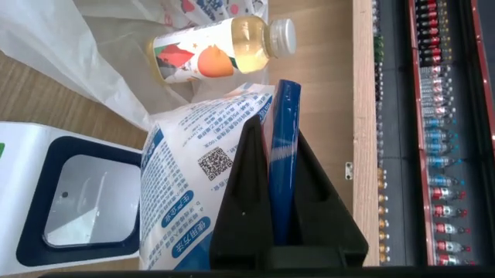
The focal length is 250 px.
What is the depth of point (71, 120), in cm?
23.2
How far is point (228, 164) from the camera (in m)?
0.112
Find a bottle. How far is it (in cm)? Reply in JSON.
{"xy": [226, 47], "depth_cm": 27.4}
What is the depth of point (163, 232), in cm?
11.0
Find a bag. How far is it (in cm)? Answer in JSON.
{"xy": [80, 39], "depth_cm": 17.2}
